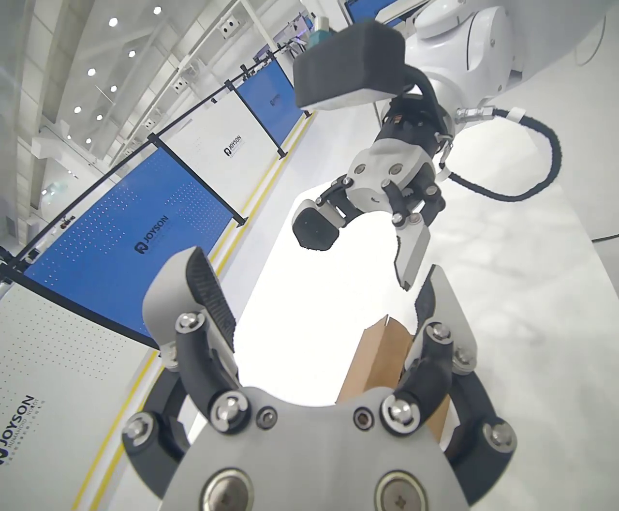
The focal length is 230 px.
Depth of the spot at pixel <416, 239> from the viewer? Roughly is fine. Spell it out. Answer: one hundred sixty millimetres
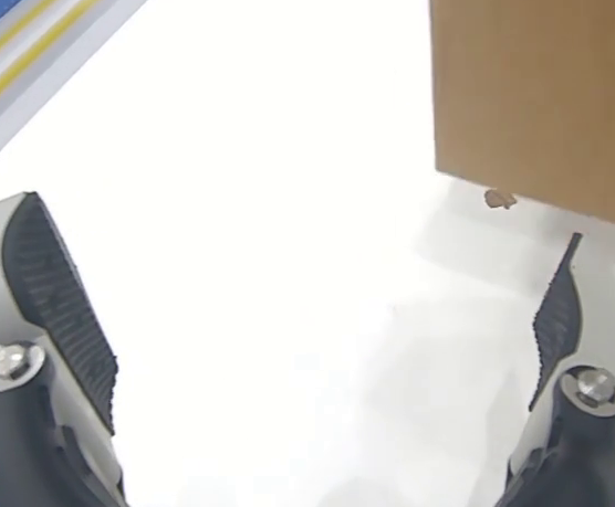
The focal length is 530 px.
Depth of the spot at pixel <232, 401> from the viewer? Roughly is fine. Spell it out. Answer: two hundred sixteen millimetres
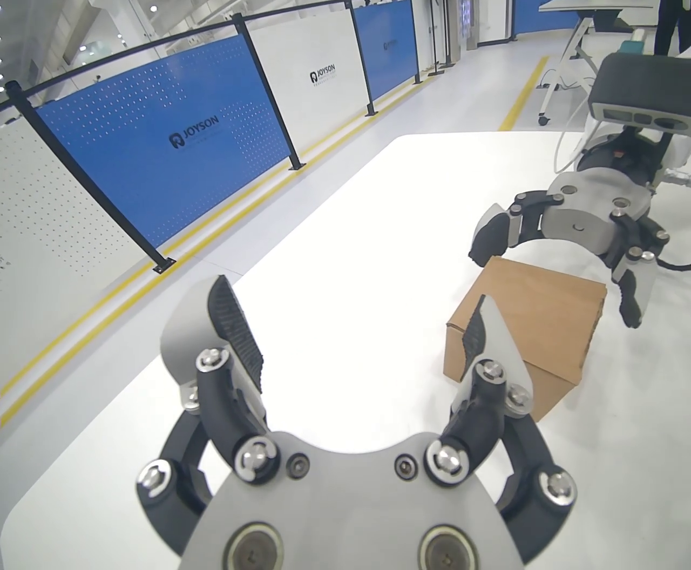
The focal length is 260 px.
Depth of the spot at pixel <519, 304> from the viewer? Roughly is fine. Spell it out. Answer: one hundred eighty-one millimetres
